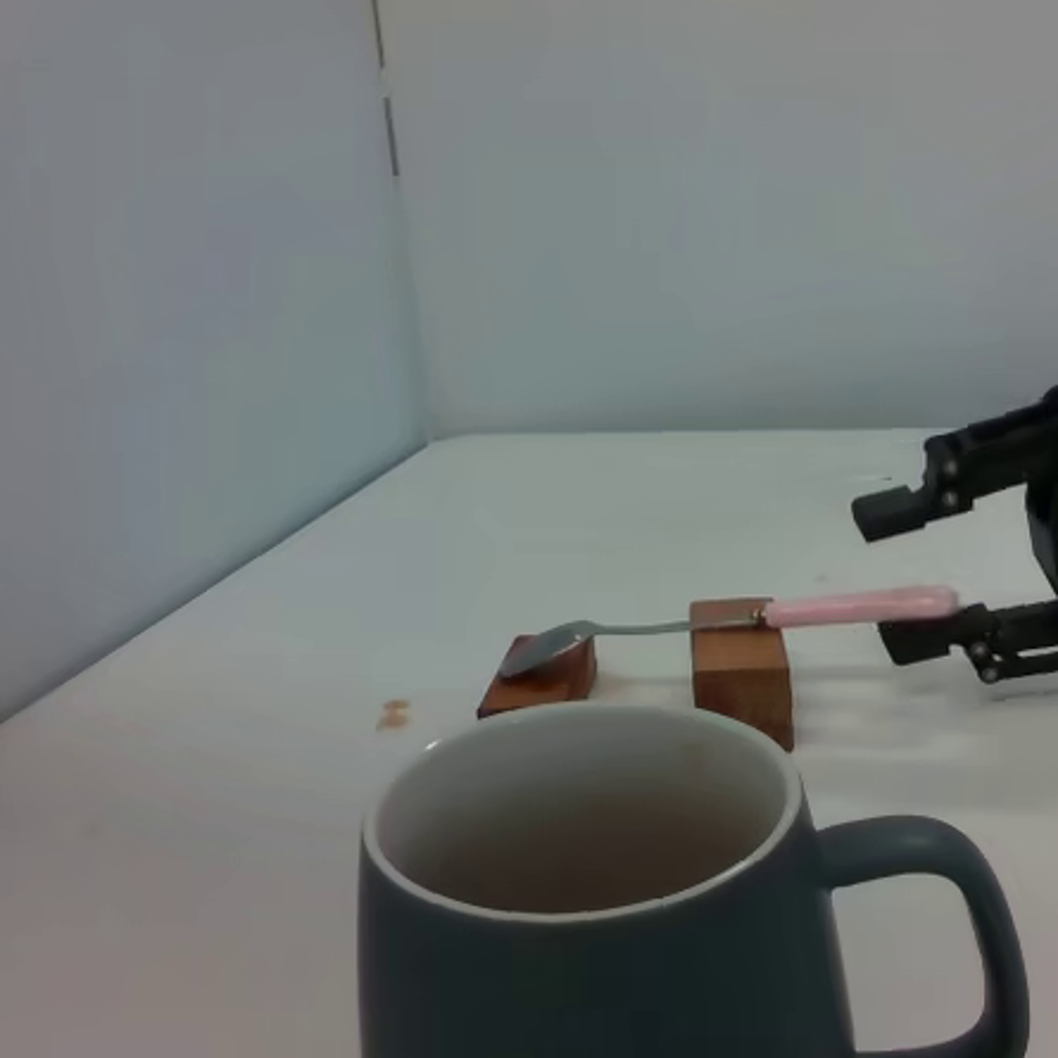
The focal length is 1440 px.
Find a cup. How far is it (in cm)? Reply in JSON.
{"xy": [583, 949], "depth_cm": 21.6}
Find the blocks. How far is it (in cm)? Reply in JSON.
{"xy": [742, 669], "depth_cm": 46.3}
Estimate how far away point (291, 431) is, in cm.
78.9
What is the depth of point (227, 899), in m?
0.436
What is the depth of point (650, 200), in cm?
85.8
